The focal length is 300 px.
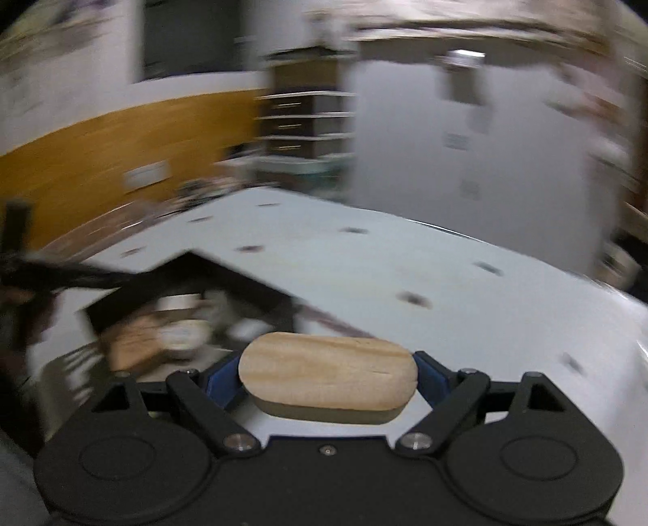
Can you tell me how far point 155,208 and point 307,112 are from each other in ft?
2.21

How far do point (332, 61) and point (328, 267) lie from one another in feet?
3.25

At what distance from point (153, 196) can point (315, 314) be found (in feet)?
3.73

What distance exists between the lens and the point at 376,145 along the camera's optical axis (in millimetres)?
1175

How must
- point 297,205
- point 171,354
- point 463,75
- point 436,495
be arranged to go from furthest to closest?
1. point 463,75
2. point 297,205
3. point 171,354
4. point 436,495

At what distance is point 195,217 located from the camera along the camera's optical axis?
65.6 centimetres

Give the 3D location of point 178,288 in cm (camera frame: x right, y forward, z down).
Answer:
(-20.5, 37.2, 1.1)

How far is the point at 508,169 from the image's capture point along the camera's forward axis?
0.89 m

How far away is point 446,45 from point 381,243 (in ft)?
2.94

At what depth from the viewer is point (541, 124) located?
73.5cm

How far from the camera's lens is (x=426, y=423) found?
0.06 meters

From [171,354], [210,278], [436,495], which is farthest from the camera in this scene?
[210,278]

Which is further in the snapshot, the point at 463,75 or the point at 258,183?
the point at 258,183

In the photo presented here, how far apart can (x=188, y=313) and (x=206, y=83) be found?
1.29 meters

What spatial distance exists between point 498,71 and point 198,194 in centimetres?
123.8

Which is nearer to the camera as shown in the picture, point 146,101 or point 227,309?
point 227,309

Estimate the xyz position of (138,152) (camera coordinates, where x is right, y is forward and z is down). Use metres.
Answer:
(-0.796, 0.981, -0.531)

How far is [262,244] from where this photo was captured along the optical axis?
0.52m

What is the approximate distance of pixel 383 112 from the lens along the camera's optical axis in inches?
42.60

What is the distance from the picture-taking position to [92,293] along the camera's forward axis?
397 millimetres

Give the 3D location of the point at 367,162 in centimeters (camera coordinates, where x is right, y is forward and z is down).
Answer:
(16.3, 124.1, -51.5)

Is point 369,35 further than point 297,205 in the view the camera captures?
Yes

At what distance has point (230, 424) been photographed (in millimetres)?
61
